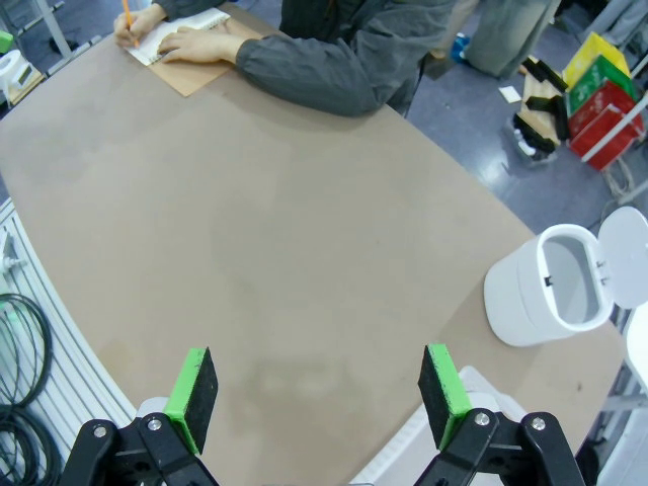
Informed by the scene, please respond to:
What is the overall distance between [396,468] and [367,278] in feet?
0.823

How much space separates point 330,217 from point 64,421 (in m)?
0.589

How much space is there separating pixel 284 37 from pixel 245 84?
0.107m

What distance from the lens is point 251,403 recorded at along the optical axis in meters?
0.415

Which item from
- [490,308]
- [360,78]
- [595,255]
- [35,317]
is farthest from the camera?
[35,317]

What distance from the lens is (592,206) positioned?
1.661 meters

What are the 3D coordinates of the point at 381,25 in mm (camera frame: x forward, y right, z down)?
(473, 85, -336)

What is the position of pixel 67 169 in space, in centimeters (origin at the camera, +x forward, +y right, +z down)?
(49.7, -42.8, -13.7)

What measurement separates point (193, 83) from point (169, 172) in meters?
0.187

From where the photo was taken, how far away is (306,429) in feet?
1.345

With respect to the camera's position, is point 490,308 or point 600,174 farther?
point 600,174

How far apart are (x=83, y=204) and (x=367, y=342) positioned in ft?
1.527

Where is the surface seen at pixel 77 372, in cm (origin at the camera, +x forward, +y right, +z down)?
(52.1, -43.4, 21.2)

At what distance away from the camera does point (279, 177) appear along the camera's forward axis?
0.522m

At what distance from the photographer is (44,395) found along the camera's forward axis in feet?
1.638

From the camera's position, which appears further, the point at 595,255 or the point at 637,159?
the point at 637,159

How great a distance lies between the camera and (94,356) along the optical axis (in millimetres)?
527

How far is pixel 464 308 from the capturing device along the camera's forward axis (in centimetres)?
47.9

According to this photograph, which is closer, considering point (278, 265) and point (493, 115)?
point (278, 265)

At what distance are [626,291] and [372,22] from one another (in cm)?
51.1

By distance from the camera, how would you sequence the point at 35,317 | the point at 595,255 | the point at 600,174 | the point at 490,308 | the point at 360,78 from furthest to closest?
the point at 600,174 > the point at 35,317 > the point at 360,78 > the point at 490,308 > the point at 595,255

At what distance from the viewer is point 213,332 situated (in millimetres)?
440

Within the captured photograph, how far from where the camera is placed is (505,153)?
1693 mm
